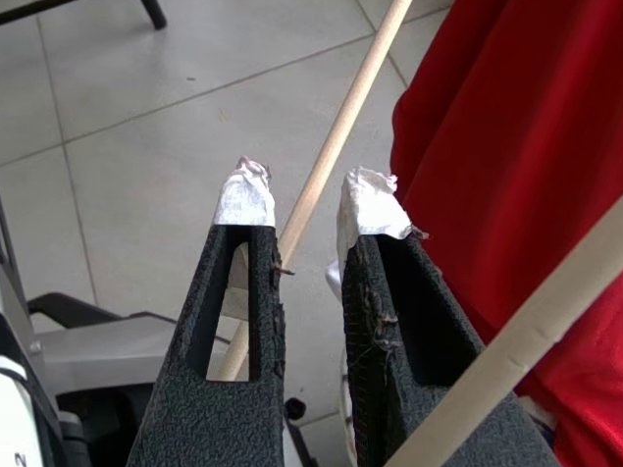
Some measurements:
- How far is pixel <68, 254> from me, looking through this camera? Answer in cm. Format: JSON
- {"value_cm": 104.8}
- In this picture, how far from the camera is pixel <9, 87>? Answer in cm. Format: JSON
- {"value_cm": 122.6}
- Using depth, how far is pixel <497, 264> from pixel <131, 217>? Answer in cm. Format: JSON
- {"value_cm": 78.7}
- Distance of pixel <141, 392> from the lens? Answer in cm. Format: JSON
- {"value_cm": 66.5}
